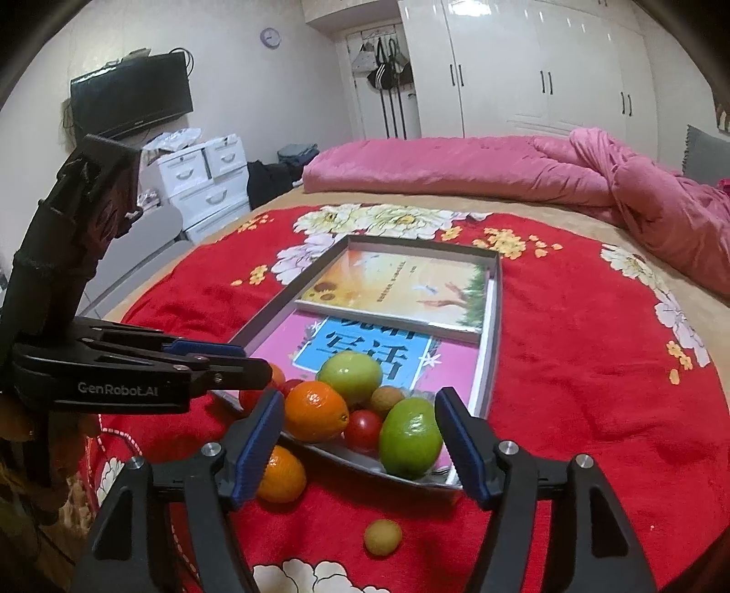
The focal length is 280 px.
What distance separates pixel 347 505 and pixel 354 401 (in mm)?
76

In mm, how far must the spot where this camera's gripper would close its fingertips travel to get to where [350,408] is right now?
77

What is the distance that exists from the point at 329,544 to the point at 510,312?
0.270m

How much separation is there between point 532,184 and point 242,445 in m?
0.740

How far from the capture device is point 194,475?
0.192 feet

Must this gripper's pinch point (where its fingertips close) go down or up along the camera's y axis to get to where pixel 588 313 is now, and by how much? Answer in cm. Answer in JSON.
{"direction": "up", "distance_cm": 4.3}

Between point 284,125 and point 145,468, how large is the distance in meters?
2.690

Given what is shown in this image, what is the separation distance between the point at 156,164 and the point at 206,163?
1.014 ft

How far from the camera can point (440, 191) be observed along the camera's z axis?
2.108 feet

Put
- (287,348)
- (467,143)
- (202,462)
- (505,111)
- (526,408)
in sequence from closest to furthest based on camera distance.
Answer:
(202,462) → (526,408) → (287,348) → (467,143) → (505,111)

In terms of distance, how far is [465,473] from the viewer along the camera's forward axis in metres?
0.075

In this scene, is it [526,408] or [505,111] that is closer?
[526,408]

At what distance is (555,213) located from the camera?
503 mm

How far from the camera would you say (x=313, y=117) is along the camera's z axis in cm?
225.8

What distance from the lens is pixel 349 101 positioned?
2.658 meters

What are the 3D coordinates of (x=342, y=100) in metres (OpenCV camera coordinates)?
(-0.228, -2.604, 2.586)

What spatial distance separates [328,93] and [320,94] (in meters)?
0.180

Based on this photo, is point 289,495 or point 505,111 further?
point 505,111

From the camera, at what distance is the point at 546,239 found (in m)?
0.357

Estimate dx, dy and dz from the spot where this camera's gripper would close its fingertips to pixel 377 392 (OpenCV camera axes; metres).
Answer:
(0.010, 0.016, 0.065)

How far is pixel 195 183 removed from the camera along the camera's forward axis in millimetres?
1153

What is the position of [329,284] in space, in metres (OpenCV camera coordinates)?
(-0.040, -0.042, 0.342)

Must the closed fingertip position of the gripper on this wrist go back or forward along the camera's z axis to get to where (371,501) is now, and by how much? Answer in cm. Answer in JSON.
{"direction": "forward", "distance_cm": 2.5}

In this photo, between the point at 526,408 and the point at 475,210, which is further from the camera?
the point at 475,210

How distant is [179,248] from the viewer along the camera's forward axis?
1107 mm

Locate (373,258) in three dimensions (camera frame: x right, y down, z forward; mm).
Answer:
(16, -84, 383)

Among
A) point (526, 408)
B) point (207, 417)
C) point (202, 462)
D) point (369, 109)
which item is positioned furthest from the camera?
point (369, 109)
